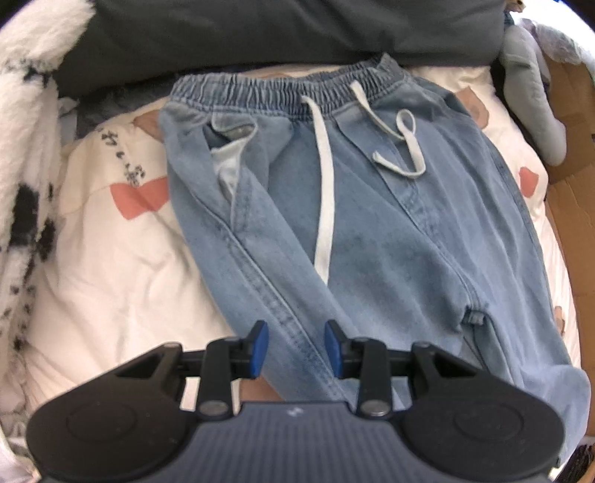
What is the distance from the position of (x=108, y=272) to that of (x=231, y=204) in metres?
0.11

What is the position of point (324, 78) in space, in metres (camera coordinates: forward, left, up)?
(0.285, -0.034, 0.215)

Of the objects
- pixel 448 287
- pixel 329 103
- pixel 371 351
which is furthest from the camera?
pixel 329 103

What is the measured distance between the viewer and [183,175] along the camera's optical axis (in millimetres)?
186

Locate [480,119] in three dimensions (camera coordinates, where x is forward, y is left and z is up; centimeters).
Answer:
(32.3, -29.0, 21.4)

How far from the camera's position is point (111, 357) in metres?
0.17

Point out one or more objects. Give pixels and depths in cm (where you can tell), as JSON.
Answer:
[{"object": "white drawstring", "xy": [325, 193], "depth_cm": 23.6}, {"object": "cream quilt", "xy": [111, 279], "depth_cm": 18.0}, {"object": "grey plush", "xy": [527, 93]}, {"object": "furry black-and-white blanket", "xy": [22, 148]}, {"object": "dark cushion", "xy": [260, 33], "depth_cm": 23.1}]

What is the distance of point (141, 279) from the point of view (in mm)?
189

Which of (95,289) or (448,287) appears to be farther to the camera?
(448,287)

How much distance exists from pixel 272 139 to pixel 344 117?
9.4cm

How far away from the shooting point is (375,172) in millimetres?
261

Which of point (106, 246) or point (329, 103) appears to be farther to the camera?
point (329, 103)

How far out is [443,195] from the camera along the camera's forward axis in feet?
0.86

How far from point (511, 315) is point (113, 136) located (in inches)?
20.01

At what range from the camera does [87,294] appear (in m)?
0.17

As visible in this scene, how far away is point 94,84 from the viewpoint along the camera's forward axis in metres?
0.20

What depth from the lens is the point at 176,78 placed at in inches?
10.04

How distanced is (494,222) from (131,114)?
0.47m
